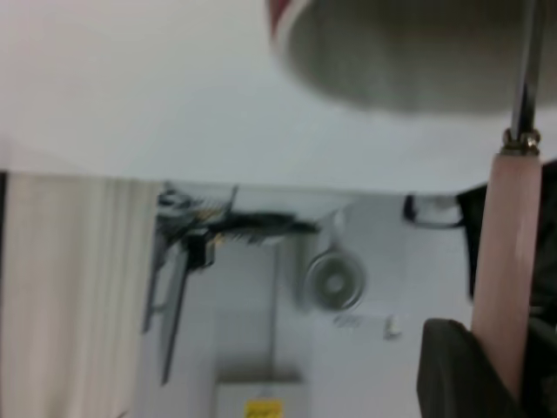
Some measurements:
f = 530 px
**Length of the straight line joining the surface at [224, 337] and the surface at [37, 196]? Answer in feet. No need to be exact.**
9

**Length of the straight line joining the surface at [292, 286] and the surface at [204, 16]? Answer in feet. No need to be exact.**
11

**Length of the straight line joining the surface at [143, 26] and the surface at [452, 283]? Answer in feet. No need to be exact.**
12

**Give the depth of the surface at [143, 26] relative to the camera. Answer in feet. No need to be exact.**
1

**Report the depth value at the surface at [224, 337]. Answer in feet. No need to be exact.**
11

